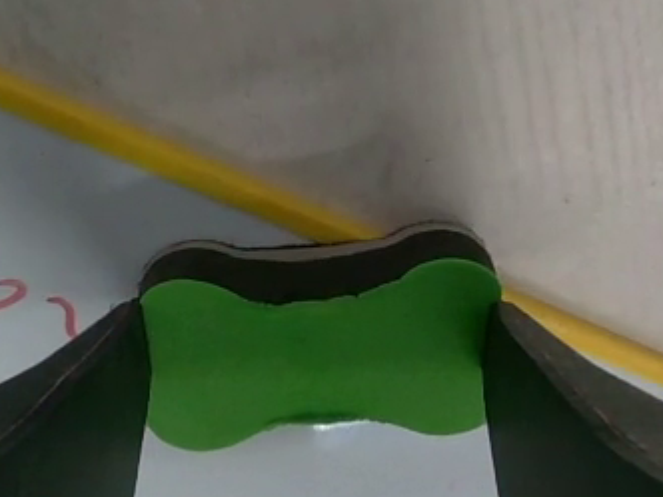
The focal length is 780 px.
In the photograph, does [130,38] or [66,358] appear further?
[130,38]

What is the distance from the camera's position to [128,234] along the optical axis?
159mm

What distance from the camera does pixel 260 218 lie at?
0.517 feet

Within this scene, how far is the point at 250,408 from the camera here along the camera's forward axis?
15.5 centimetres

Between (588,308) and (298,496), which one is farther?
(298,496)

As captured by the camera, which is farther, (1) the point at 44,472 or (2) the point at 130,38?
(2) the point at 130,38

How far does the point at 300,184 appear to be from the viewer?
0.512 feet

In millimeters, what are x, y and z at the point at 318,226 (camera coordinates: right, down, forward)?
(-2, -5, 158)

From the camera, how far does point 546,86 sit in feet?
0.487

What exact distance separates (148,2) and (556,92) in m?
0.077

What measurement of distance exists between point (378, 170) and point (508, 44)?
0.034 m

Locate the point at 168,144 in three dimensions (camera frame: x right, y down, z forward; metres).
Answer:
(-0.031, -0.020, 0.151)

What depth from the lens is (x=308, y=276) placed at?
14.9 cm

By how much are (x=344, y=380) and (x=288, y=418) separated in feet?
0.046

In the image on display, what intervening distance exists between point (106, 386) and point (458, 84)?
0.083 meters

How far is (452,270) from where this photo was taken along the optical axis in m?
0.142

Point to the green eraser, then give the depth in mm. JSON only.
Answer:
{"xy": [318, 354], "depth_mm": 150}

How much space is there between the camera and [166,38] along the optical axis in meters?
0.142
